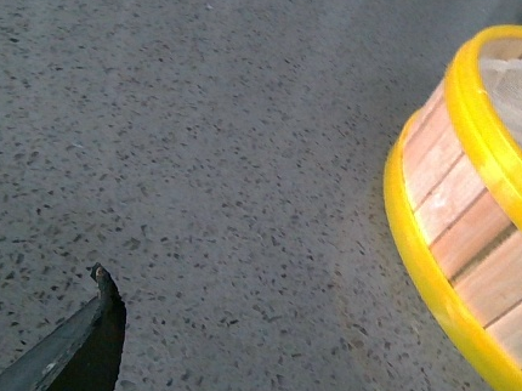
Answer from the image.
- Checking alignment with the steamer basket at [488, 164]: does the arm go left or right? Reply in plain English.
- That's right.
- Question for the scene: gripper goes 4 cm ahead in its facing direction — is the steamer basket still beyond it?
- Yes
